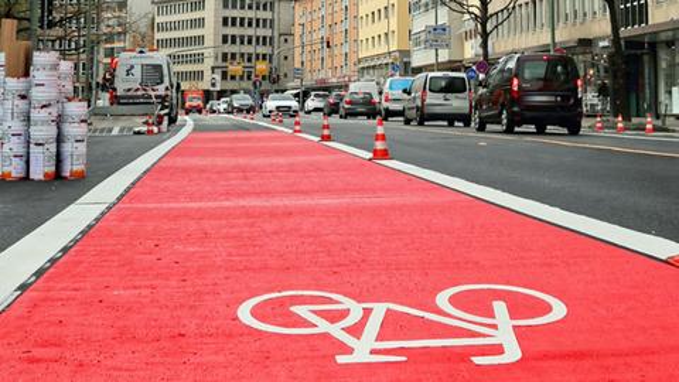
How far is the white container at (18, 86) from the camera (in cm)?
1162.1
